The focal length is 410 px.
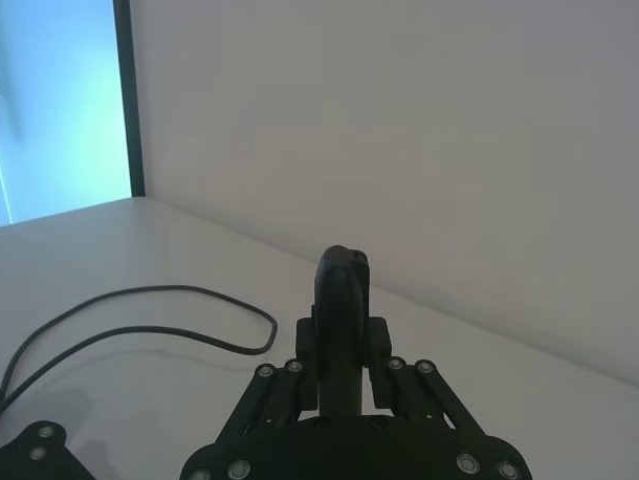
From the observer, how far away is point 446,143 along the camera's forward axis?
0.47 metres

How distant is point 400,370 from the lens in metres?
0.15

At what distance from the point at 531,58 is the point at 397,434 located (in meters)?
0.42

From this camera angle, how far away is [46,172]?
3.968ft

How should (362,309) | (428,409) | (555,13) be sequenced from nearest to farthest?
1. (428,409)
2. (362,309)
3. (555,13)

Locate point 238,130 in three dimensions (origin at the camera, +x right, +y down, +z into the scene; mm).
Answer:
(-128, -172, 649)

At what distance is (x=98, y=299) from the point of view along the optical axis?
18.54 inches

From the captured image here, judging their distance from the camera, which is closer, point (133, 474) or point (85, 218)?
point (133, 474)

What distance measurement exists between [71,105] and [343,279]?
111.7 cm

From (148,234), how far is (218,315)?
0.777 ft

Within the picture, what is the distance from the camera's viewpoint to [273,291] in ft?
1.70

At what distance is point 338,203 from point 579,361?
1.163 ft

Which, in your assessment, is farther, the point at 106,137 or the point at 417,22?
the point at 106,137

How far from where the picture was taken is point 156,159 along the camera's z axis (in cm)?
79.1

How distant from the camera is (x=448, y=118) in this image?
1.522ft

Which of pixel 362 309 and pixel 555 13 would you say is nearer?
pixel 362 309

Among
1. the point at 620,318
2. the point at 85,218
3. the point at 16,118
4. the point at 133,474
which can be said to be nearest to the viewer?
the point at 133,474

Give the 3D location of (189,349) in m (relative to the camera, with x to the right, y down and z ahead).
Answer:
(-0.132, 0.111, 0.416)

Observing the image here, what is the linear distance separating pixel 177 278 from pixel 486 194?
0.39 m

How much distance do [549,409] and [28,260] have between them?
2.060 feet

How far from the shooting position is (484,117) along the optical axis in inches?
17.41

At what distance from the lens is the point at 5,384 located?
0.34 meters

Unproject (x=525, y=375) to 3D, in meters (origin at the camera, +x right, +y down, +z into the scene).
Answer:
(0.215, 0.142, 0.424)
